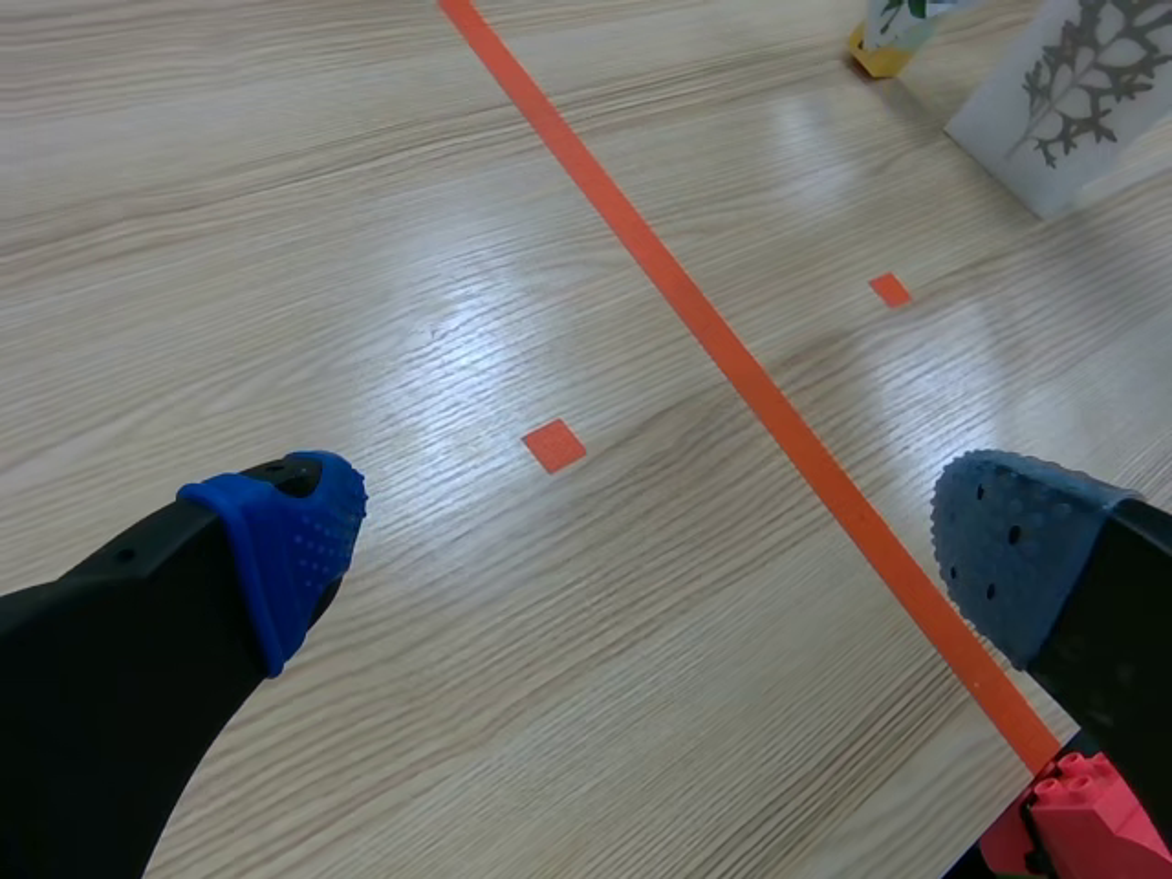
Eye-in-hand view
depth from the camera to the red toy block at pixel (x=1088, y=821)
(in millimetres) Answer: 238
